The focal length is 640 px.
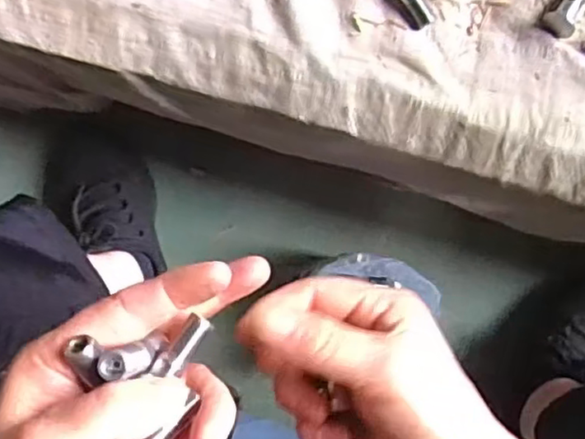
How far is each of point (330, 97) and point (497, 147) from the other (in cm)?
10.8

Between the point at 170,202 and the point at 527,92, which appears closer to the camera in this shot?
the point at 527,92

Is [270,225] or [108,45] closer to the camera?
[108,45]

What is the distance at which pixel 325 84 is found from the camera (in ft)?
1.275

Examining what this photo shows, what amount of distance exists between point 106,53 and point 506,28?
24.6cm

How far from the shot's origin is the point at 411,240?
0.684m

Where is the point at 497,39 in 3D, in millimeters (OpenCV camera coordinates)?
(126, -110, 390)

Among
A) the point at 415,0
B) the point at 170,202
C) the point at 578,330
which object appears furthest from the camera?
the point at 170,202

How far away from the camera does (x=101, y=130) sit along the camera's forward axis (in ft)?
2.260

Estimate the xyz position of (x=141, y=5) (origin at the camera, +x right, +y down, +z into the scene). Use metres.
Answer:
(-0.089, -0.126, 0.394)

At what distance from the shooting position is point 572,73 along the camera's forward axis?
1.259 ft

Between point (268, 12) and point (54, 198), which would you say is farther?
point (54, 198)

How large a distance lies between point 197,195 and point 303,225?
11.7 centimetres

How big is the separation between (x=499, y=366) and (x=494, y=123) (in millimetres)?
327

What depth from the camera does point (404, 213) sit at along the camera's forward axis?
27.00 inches

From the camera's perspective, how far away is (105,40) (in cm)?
40.3

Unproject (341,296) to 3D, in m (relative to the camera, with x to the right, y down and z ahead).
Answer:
(0.022, 0.033, 0.274)

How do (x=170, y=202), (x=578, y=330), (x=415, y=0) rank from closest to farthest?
1. (x=415, y=0)
2. (x=578, y=330)
3. (x=170, y=202)

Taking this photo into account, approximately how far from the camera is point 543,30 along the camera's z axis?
0.389 metres

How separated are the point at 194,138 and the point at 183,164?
3.0 centimetres

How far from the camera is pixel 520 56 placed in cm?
38.9

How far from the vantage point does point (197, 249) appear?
2.231 ft

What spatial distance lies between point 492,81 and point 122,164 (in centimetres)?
43.2
